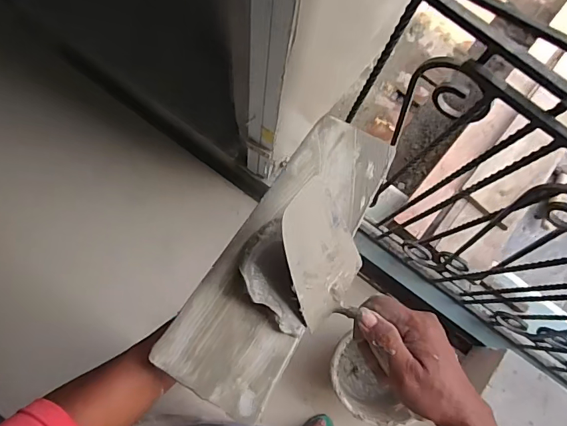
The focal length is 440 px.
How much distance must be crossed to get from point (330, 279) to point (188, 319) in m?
0.138

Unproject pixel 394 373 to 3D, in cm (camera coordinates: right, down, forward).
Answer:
(9.6, 13.9, 36.9)

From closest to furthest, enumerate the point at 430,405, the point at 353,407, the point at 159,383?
the point at 430,405
the point at 159,383
the point at 353,407

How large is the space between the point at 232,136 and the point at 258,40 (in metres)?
0.645

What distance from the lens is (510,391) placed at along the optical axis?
3.822 feet

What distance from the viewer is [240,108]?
41.00 inches

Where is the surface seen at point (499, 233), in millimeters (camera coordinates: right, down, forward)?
(656, 69, 1345)

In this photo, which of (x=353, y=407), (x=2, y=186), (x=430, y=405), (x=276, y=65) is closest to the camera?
(x=430, y=405)

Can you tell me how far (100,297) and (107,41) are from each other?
95.7cm

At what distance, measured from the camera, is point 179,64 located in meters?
1.752

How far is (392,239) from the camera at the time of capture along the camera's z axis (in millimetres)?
1313

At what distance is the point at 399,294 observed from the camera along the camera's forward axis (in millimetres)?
1435

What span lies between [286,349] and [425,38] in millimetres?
1703

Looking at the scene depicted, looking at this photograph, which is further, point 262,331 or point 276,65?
point 276,65

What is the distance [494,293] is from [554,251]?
59.1 cm

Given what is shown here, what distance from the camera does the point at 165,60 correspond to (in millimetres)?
1745

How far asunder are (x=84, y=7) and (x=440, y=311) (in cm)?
162.8

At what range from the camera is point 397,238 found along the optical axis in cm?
127.7

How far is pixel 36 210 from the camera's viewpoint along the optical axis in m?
1.547

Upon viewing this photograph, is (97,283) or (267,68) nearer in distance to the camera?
(267,68)

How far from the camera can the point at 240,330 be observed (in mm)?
395

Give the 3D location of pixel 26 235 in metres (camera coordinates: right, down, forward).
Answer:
(-0.893, 0.084, 1.505)

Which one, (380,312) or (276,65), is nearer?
(380,312)
